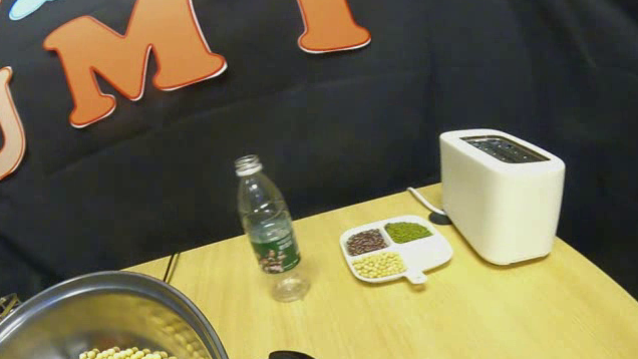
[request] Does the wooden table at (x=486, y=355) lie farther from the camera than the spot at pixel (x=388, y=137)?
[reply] No
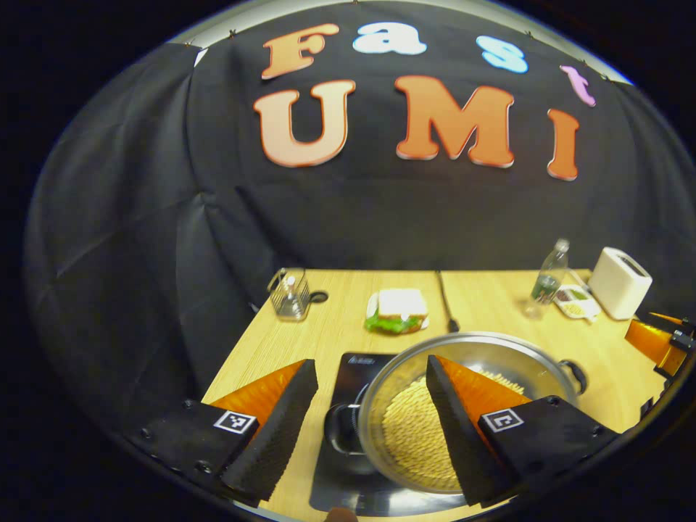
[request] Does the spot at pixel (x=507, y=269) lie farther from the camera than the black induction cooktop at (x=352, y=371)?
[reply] Yes
